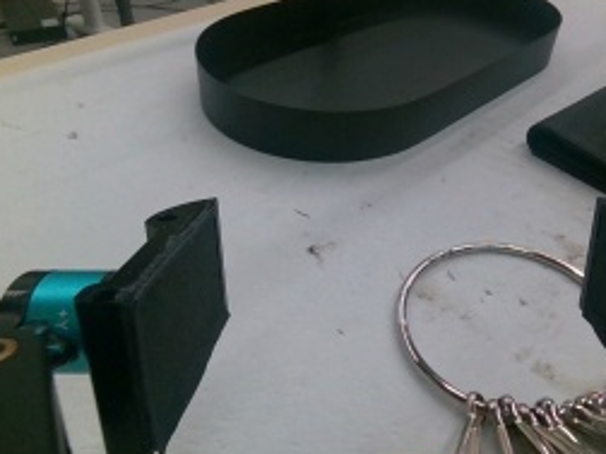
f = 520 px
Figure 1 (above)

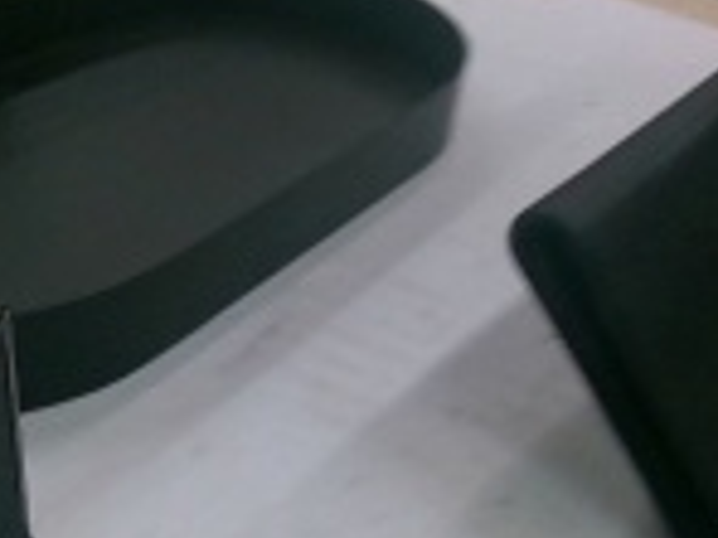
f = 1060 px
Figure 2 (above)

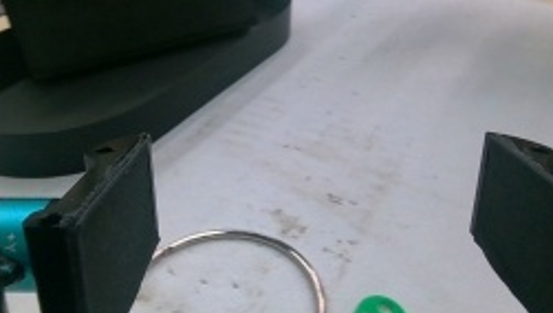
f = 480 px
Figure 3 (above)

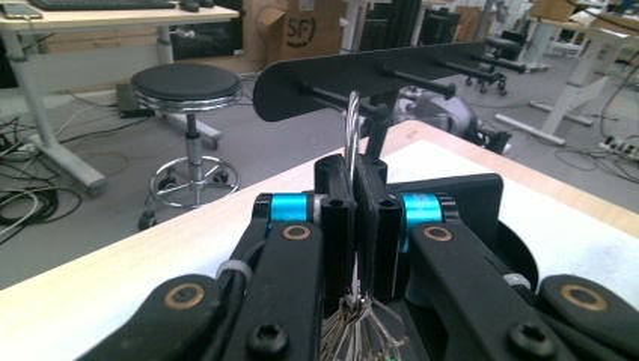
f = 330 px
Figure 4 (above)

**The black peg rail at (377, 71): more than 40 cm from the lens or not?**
No.

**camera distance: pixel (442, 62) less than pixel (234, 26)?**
Yes.

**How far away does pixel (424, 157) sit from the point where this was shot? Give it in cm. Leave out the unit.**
50

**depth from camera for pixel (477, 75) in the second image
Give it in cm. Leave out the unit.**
46

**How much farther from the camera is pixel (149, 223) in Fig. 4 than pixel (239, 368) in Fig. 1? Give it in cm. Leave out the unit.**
95

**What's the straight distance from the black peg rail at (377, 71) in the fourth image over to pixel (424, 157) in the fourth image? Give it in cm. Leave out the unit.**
35

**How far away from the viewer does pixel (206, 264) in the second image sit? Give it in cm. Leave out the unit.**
27

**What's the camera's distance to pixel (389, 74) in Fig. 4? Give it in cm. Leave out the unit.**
18

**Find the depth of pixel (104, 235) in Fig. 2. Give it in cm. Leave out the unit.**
31

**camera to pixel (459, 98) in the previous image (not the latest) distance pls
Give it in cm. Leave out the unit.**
34

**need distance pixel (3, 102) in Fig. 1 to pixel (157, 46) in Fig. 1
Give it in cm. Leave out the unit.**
11

